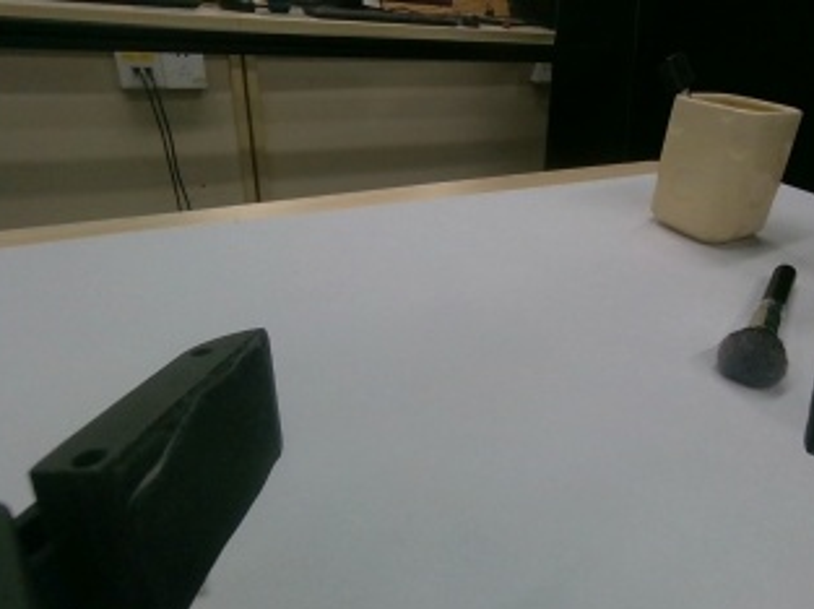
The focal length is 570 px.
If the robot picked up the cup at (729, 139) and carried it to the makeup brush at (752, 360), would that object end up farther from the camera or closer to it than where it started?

Closer.

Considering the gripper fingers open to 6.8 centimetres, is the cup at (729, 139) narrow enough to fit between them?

No.

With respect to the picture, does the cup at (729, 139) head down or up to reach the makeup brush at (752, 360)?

Down.

